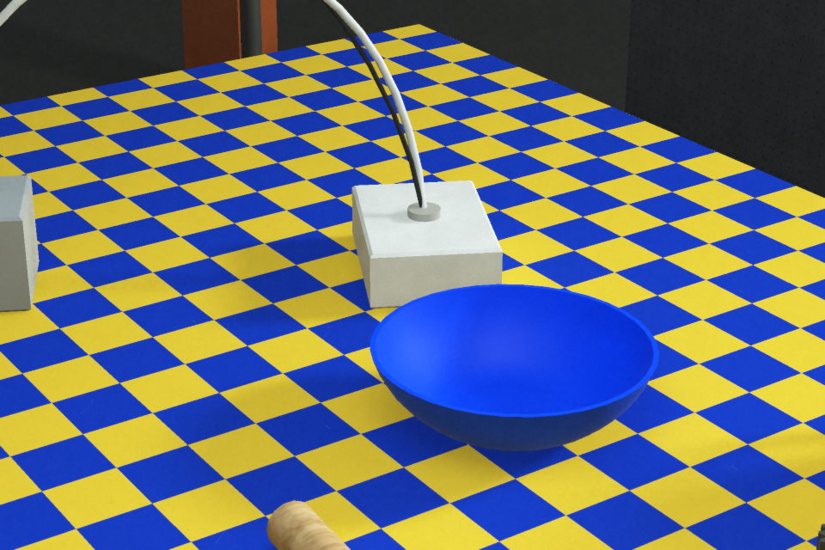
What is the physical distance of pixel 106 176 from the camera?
1.280 meters

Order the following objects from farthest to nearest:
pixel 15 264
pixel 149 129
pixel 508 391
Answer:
pixel 149 129 → pixel 15 264 → pixel 508 391

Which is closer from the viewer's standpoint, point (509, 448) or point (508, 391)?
point (509, 448)

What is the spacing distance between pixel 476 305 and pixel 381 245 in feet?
0.319

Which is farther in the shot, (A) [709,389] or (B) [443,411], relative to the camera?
(A) [709,389]

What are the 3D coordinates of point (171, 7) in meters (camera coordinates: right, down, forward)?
(-0.594, -0.659, 4.273)

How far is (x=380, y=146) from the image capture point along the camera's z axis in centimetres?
134.0

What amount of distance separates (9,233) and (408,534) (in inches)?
13.73

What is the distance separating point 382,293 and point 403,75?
18.12 inches

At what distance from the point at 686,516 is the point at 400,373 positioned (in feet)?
0.597

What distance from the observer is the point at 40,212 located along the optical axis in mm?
1218

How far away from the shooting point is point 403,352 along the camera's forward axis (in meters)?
0.972

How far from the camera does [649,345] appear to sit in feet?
3.102

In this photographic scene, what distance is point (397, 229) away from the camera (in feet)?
3.606

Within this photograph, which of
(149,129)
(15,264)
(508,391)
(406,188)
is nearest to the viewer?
(508,391)

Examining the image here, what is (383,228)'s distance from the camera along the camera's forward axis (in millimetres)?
1102

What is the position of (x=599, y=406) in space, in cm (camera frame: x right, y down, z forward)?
(9.5, 6.7, 87.9)

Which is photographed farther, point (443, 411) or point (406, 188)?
point (406, 188)

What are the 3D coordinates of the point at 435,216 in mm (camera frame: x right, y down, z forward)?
(15, -38, 1112)

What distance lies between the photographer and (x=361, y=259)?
1.125 metres

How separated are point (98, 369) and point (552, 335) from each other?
0.264 meters

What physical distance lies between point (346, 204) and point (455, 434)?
0.369m

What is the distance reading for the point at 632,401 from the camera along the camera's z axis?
0.903 metres
